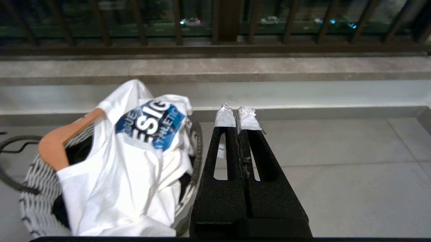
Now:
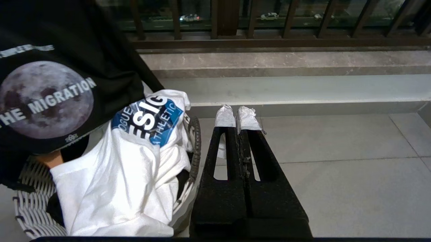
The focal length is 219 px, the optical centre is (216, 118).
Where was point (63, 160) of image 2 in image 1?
[68, 163]
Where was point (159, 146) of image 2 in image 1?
[162, 150]
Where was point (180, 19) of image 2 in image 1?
[181, 23]
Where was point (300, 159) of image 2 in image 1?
[299, 163]
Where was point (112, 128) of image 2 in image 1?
[116, 132]
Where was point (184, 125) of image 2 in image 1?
[186, 129]
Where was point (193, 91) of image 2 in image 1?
[194, 95]
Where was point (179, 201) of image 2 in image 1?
[181, 204]
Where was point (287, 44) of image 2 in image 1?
[286, 50]
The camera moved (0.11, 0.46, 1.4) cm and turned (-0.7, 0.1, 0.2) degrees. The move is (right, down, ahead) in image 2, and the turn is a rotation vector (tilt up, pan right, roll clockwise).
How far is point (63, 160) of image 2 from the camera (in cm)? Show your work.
In image 1: (68, 163)
Lens distortion: small
Without the rotation = (68, 163) rotated by (0.7, -0.1, -0.2) degrees = (68, 161)
Parallax in x = 68 - 63 = 5 px, too small to triangulate
Estimated depth: about 43.3 cm
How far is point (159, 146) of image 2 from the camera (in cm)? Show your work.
In image 1: (162, 150)
Lens distortion: small
Without the rotation = (162, 150) rotated by (0.7, -0.1, -0.2) degrees = (162, 147)
Parallax in x = 162 - 159 = 3 px, too small to triangulate
Estimated depth: about 43.9 cm
